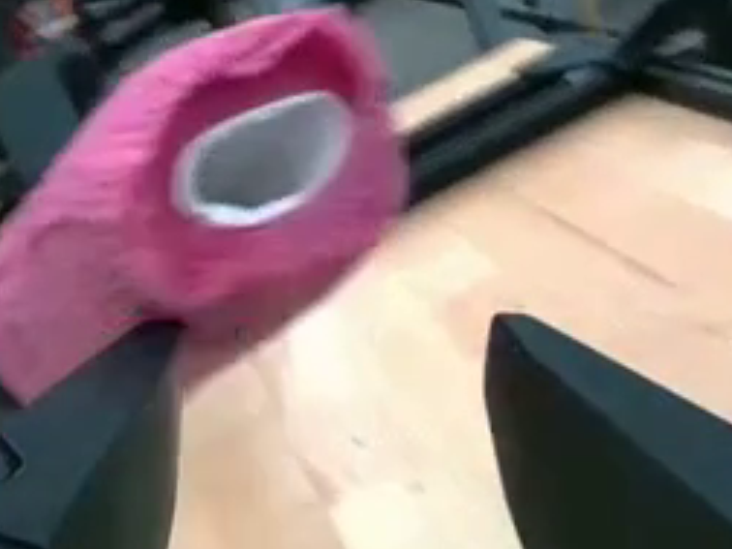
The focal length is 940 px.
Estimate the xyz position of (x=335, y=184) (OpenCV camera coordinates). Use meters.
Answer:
(-0.004, -0.011, 0.114)

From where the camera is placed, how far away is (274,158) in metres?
0.11

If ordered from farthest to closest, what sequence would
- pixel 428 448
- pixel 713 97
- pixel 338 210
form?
pixel 713 97 → pixel 428 448 → pixel 338 210

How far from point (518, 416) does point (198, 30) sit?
0.17m

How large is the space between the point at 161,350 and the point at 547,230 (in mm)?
452

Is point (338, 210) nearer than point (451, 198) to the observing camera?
Yes

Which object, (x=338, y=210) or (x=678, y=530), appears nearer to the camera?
(x=678, y=530)

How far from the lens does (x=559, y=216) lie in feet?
1.76

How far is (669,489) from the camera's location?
7.3 cm

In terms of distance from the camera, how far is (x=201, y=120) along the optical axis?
0.349 ft

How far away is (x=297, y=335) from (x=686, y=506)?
0.47 meters

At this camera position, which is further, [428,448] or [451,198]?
[451,198]

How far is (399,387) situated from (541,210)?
0.15 m

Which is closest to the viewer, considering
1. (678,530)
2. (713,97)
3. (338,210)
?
(678,530)

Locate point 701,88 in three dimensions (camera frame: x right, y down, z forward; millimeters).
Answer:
(194, -110, 573)

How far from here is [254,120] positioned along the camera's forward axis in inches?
4.31

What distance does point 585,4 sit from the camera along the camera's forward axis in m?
3.27

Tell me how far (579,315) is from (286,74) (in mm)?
363

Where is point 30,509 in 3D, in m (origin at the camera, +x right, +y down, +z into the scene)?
(-0.023, 0.016, 0.062)

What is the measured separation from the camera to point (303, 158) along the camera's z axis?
11.3 centimetres

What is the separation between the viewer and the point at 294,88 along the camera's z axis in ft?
0.37

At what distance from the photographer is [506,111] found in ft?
2.09

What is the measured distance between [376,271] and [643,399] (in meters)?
0.48
